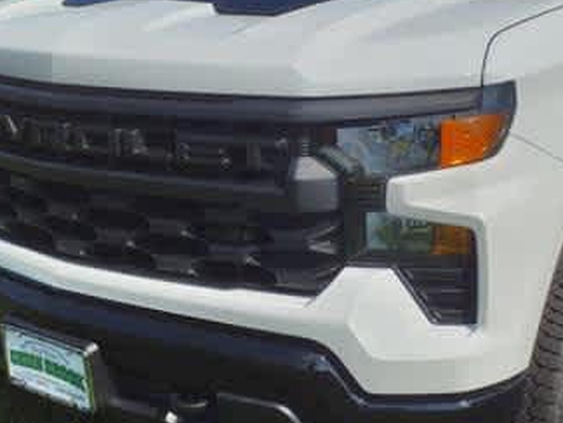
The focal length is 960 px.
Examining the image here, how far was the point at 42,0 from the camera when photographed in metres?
2.82

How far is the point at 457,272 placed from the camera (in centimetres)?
197

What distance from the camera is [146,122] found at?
2.10 metres

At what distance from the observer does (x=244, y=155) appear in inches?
78.5

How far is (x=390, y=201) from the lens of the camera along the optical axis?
6.31 feet

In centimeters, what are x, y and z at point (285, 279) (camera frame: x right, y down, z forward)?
(1, 14, 201)

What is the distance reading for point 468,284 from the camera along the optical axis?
1.98m

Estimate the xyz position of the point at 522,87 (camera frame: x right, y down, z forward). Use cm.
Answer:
(52, -27, 203)

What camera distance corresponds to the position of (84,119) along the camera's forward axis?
7.26 ft

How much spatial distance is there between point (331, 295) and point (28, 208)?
889mm

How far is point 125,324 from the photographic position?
2173mm

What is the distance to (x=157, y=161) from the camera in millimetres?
2100

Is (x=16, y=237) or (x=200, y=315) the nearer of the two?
(x=200, y=315)

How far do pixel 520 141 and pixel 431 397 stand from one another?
22.6 inches

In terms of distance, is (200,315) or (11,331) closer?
(200,315)

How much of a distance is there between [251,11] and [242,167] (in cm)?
46

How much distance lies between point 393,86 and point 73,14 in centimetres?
97

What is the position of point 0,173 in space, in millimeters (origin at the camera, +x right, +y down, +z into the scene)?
(-709, -99, 2523)

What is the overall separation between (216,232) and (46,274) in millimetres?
492

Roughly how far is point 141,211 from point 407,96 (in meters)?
0.66

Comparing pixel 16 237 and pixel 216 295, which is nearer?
pixel 216 295
